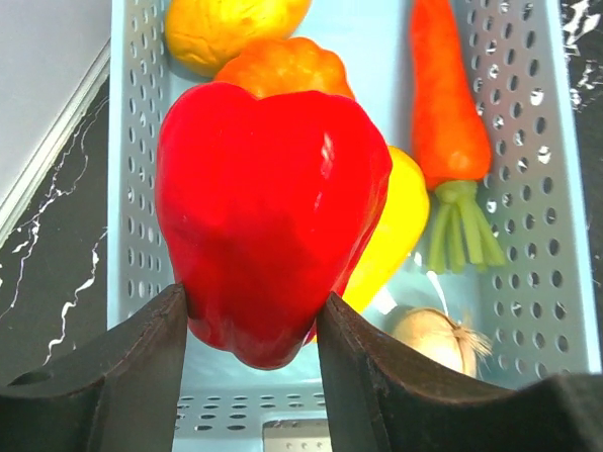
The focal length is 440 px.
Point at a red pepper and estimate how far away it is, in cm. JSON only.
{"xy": [273, 164], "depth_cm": 9.9}
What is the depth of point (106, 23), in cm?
29.5
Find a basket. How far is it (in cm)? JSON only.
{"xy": [526, 300], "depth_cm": 22.0}
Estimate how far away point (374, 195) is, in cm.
11.1
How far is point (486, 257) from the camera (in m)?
0.23
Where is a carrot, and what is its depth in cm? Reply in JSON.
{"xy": [452, 152], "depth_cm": 24.0}
